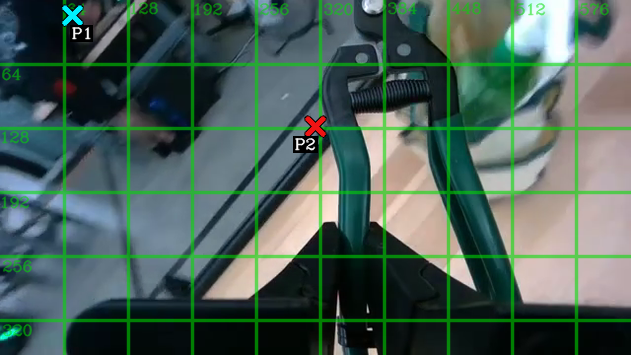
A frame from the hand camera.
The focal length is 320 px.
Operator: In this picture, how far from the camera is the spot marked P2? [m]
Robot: 1.85 meters
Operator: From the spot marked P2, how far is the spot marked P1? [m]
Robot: 1.80 meters
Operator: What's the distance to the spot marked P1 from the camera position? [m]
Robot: 2.08 meters
